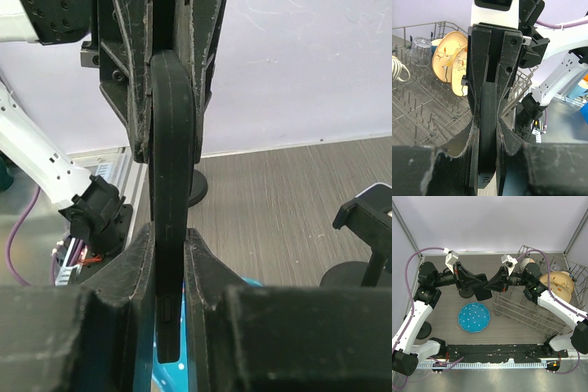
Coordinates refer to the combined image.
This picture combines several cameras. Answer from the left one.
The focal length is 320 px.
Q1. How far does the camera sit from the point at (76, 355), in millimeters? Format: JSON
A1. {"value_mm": 36}

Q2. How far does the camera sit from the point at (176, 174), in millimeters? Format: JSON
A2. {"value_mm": 106}

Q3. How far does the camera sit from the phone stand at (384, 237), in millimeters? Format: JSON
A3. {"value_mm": 317}

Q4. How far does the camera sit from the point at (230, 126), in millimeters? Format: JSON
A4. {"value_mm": 763}

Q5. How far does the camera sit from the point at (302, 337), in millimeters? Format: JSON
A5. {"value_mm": 31}

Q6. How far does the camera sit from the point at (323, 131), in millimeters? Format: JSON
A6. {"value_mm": 765}

